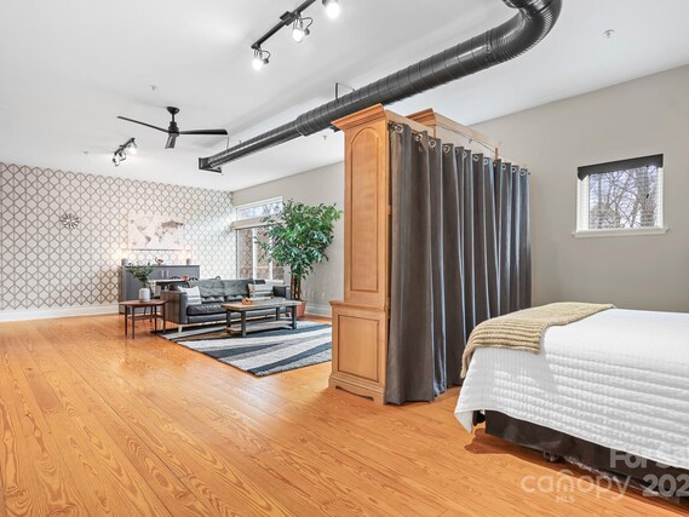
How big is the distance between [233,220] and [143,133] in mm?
4977

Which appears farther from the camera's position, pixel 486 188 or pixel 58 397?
pixel 486 188

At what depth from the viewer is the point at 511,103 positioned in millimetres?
4976

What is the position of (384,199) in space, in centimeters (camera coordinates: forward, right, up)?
(317, 31, 46)

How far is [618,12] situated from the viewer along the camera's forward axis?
3163 millimetres

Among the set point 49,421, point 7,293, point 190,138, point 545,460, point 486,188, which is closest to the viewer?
point 545,460

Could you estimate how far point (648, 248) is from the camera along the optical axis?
422cm

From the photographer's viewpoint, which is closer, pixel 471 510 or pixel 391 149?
pixel 471 510

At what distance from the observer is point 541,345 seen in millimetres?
2152

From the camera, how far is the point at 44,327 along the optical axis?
693 cm

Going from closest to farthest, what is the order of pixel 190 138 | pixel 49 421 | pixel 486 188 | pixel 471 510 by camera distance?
pixel 471 510
pixel 49 421
pixel 486 188
pixel 190 138

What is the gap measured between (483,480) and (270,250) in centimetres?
711

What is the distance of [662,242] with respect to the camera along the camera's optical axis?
412 centimetres

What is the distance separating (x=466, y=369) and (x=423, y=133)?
1906 millimetres

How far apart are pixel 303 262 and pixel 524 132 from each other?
171 inches

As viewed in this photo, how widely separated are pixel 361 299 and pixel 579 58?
314 cm

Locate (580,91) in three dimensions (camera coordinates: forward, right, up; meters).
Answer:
(4.61, 2.69, 1.90)

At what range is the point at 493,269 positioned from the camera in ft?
13.4

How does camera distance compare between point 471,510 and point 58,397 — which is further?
point 58,397

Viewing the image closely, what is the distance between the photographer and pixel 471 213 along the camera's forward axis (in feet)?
12.4

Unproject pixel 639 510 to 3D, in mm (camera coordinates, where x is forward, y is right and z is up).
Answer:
(1779, 1302, -1109)

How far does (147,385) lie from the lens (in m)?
3.61

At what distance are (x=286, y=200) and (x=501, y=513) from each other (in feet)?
27.1
